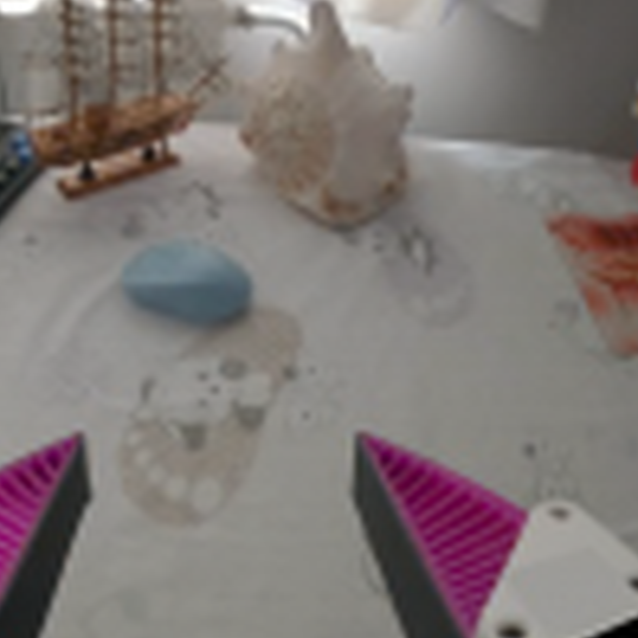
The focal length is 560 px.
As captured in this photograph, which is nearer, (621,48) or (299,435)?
(299,435)

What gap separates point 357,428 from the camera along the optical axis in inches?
15.15

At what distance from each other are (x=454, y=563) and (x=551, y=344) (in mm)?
406

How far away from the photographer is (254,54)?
0.742 meters

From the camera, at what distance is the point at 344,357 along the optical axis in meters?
0.425

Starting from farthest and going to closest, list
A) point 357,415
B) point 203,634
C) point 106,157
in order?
point 106,157 → point 357,415 → point 203,634

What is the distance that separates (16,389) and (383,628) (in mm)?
285

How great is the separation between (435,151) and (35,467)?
62.2cm

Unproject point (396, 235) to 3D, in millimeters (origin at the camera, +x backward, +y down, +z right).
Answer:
(-534, -78, 75)

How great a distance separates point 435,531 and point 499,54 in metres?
0.890

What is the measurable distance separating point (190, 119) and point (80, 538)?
41.7 cm

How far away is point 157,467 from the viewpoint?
13.32 inches

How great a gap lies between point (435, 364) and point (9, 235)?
1.252ft

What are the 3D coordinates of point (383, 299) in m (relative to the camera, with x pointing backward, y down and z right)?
(-0.473, -0.015, 0.055)

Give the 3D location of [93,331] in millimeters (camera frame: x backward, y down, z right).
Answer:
(-399, 13, -167)

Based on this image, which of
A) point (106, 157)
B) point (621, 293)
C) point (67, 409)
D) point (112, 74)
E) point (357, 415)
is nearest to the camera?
point (67, 409)

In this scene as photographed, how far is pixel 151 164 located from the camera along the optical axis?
539 mm

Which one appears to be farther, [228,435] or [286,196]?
[286,196]

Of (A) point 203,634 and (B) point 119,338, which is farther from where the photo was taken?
(B) point 119,338

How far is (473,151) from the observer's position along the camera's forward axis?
67.4cm

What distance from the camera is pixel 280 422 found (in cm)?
37.9

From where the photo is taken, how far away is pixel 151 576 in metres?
0.289

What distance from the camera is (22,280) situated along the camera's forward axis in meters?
0.416
